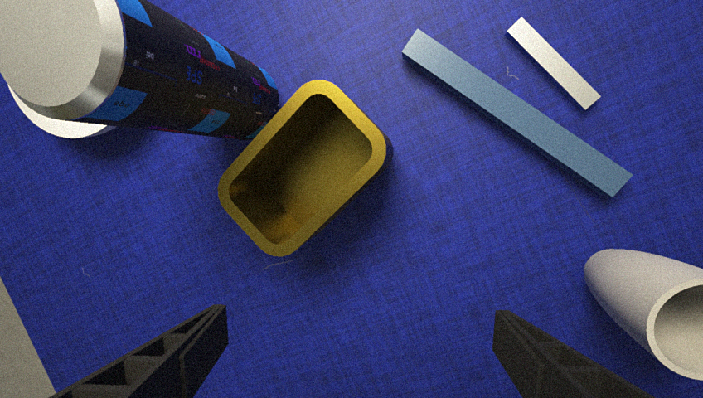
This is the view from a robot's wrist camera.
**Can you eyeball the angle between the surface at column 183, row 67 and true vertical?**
0°

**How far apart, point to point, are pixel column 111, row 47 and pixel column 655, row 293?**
229 mm

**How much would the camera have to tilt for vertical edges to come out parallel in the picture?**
77°

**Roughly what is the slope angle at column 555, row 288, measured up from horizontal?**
0°

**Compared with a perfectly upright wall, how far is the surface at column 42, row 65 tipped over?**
90°

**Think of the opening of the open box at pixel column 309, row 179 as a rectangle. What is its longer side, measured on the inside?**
80 mm

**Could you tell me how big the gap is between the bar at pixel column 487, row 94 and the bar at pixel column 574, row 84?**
16 mm

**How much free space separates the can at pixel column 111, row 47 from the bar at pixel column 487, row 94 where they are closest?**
86 mm

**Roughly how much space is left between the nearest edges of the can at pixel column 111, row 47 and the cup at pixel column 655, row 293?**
216 mm

